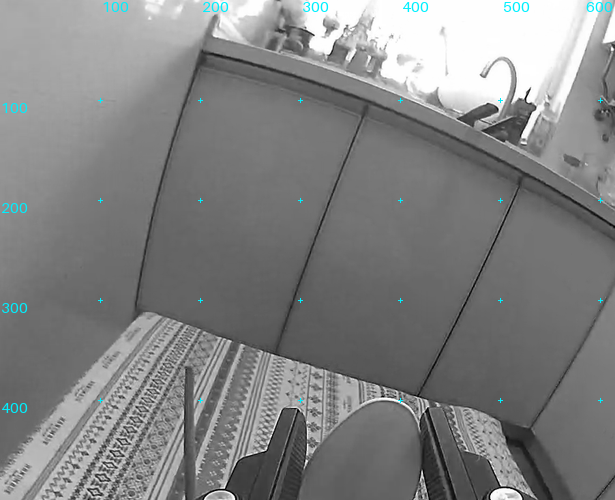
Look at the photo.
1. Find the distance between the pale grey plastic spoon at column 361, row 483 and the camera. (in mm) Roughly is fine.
106 millimeters
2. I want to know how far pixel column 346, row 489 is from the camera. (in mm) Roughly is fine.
106 millimeters
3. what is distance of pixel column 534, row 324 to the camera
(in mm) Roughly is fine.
997 millimeters
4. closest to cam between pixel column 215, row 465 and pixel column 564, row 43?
pixel column 215, row 465
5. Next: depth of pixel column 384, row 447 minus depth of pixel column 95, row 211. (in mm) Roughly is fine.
-595 millimeters
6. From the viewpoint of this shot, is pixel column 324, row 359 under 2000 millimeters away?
yes
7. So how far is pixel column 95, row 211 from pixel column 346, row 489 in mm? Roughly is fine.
738 millimeters
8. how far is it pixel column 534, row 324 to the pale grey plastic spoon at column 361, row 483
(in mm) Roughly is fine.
1079 millimeters
